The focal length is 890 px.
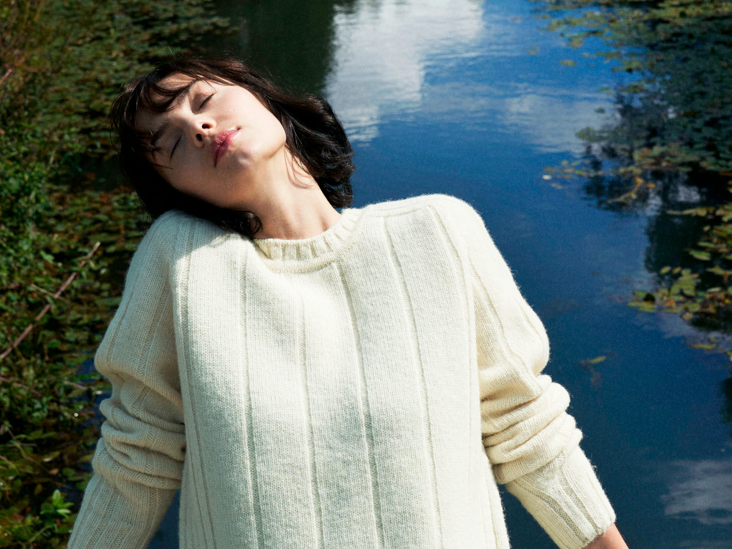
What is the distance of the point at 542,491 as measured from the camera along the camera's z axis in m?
1.31

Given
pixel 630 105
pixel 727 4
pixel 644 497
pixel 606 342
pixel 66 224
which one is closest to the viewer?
pixel 644 497

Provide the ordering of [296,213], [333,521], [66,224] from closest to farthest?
[333,521], [296,213], [66,224]

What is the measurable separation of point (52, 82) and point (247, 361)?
5.53 meters

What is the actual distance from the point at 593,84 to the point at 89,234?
132 inches

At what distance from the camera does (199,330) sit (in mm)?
1202

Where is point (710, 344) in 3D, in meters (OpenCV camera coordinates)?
(1.33, 0.27, 3.44)

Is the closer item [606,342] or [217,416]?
[217,416]

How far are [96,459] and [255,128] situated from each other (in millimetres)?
552

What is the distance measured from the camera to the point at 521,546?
273 cm

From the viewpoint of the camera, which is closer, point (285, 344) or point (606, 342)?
point (285, 344)

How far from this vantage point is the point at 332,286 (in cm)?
129

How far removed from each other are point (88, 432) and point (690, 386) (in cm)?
221

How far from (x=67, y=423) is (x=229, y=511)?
7.51ft

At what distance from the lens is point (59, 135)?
5.25 meters

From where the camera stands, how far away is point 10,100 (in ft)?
17.0

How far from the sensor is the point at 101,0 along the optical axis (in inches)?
333

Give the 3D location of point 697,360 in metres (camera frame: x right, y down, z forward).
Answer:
(1.25, 0.33, 3.37)

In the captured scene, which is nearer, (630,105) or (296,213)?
(296,213)

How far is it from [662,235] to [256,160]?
319 centimetres

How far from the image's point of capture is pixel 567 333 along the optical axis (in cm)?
355

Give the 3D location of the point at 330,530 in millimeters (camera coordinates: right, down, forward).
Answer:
(-46, 333, 1153)

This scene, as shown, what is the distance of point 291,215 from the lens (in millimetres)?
1370
